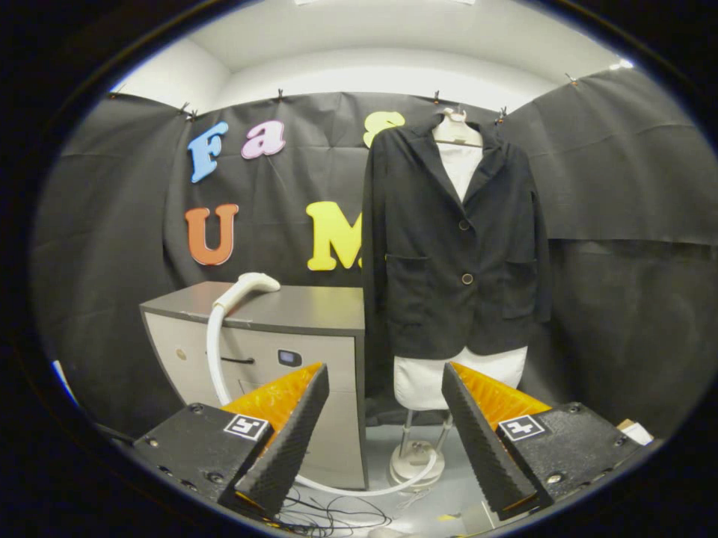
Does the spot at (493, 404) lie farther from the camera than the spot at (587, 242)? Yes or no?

no

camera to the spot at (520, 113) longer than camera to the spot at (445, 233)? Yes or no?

yes

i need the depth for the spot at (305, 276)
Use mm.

960

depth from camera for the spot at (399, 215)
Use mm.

469

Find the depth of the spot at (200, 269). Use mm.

904

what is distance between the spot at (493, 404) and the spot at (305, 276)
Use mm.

924

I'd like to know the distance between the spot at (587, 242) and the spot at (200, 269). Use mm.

1479

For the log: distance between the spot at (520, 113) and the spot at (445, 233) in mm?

956

